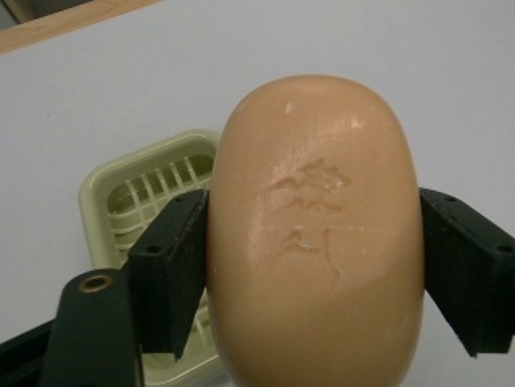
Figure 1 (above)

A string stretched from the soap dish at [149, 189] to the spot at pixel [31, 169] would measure 3.8 inches.
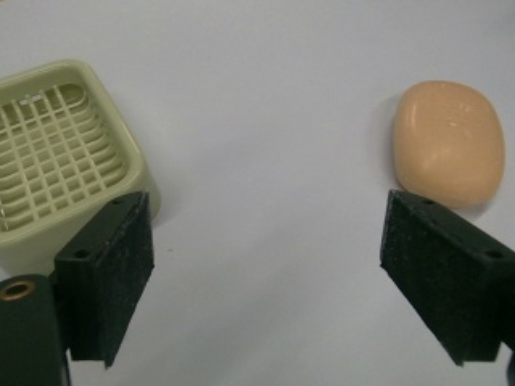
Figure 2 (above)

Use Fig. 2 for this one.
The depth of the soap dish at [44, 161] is 7.2 inches.
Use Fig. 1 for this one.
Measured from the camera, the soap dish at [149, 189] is 7.9 inches away.
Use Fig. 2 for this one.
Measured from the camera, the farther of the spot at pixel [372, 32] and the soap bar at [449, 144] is the spot at pixel [372, 32].
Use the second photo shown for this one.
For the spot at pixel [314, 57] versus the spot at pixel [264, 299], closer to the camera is the spot at pixel [264, 299].
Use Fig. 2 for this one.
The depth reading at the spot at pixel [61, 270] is 2.5 inches.
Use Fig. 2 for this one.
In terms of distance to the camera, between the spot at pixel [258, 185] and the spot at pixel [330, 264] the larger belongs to the spot at pixel [258, 185].
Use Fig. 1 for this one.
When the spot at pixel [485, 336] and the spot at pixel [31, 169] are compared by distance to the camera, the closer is the spot at pixel [485, 336].
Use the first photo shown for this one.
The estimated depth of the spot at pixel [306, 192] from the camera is 3.1 inches.
